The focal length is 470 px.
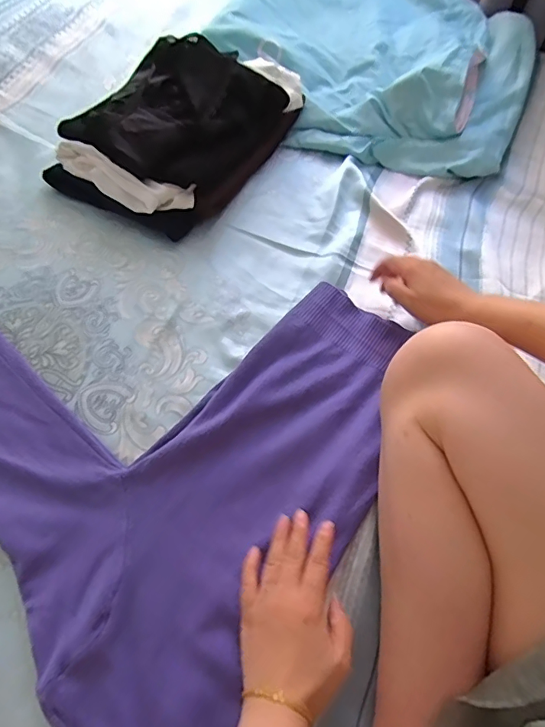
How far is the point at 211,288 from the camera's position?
620 mm

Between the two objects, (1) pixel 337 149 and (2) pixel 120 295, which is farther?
(1) pixel 337 149

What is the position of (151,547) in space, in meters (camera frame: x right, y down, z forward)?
(-0.114, 0.173, 0.446)

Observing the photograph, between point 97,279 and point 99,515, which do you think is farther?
point 97,279

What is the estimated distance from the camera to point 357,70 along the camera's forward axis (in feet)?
2.746

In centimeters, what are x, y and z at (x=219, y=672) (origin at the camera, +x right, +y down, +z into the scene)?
(-4.6, 26.8, 40.8)

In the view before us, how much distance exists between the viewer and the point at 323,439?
0.503 meters

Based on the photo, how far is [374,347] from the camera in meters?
0.568

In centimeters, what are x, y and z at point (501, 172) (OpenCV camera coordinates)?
(35.5, -29.5, 73.1)

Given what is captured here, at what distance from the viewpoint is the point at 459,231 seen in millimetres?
676

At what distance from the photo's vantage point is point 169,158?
0.637 metres

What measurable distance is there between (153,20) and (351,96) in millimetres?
464

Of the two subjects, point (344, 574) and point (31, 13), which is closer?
point (344, 574)

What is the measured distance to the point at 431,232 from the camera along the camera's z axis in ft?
2.242

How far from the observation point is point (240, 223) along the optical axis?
681 mm

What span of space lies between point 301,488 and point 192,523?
11.3 cm

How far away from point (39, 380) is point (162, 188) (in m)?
0.293

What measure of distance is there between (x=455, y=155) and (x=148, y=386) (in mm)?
576

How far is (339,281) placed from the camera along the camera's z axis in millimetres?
635

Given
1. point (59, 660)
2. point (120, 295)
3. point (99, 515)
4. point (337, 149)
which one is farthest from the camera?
point (337, 149)

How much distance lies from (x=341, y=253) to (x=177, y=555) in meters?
0.430

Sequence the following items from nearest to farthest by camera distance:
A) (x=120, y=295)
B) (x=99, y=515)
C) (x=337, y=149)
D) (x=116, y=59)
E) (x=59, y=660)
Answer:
(x=59, y=660), (x=99, y=515), (x=120, y=295), (x=337, y=149), (x=116, y=59)

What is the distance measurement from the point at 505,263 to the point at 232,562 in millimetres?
523
